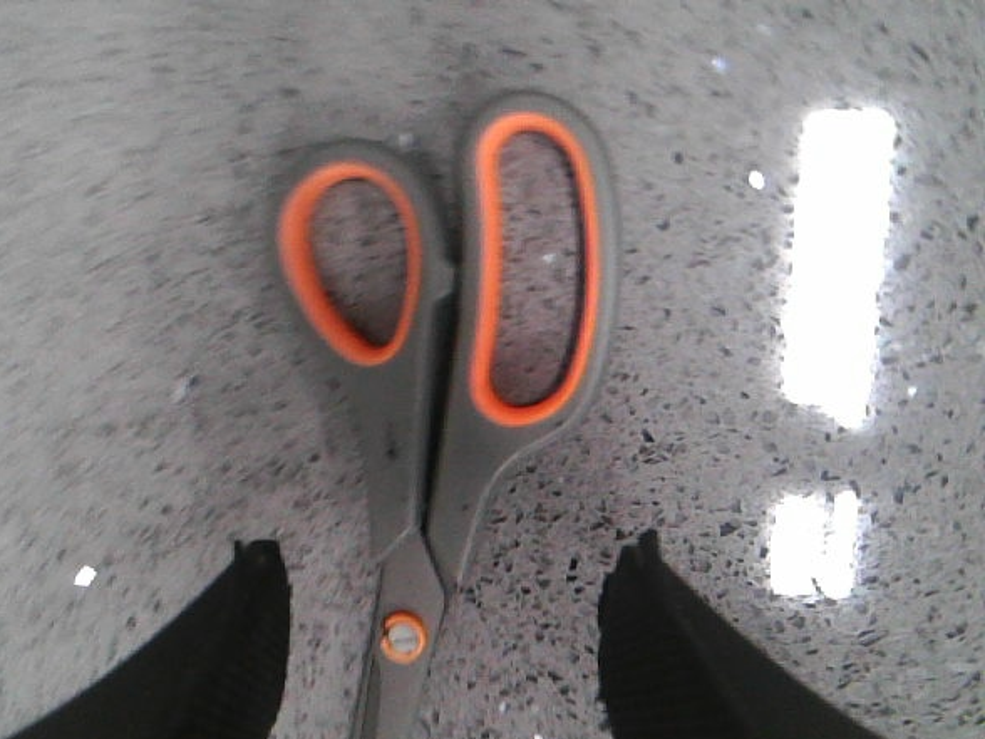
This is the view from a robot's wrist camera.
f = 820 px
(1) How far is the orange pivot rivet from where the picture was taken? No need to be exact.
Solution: The camera is 7 inches from the orange pivot rivet.
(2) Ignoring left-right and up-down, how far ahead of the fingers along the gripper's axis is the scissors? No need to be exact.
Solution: The scissors are 3 inches ahead.
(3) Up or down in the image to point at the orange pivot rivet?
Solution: Down from the camera's view.
